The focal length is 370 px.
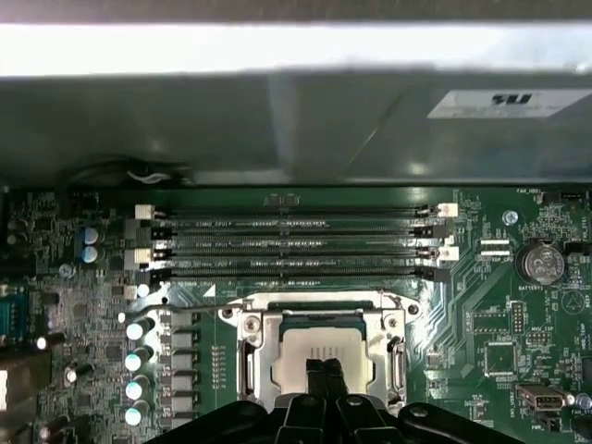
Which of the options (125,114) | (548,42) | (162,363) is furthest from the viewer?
(162,363)

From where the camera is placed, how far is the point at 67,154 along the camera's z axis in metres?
0.137

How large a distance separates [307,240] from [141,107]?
110 mm

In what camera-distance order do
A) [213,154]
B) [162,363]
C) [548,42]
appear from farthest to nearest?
1. [162,363]
2. [213,154]
3. [548,42]

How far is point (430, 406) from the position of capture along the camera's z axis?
10.9 cm

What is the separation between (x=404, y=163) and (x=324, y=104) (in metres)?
0.071

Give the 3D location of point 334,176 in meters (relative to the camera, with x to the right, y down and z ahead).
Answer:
(0.018, -0.024, 0.172)

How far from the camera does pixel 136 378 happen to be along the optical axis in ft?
0.587

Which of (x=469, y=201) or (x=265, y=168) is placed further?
(x=469, y=201)

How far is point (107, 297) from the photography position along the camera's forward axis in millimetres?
185

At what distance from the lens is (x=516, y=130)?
0.103 m

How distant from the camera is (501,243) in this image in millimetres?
189

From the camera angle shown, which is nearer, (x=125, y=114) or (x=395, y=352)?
(x=125, y=114)

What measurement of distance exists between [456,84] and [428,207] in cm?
11.5

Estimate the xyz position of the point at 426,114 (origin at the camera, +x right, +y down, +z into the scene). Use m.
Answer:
(0.032, -0.028, 0.090)

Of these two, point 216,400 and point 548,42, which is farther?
point 216,400

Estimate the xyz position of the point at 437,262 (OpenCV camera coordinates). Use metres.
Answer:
(0.069, 0.017, 0.179)

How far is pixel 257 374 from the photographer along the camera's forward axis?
0.178 meters

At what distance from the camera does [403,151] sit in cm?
12.7

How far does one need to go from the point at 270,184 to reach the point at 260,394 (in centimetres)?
10.4

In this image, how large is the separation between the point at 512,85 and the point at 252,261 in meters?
0.138

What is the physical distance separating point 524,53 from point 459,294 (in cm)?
14.8

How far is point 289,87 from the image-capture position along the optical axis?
78mm
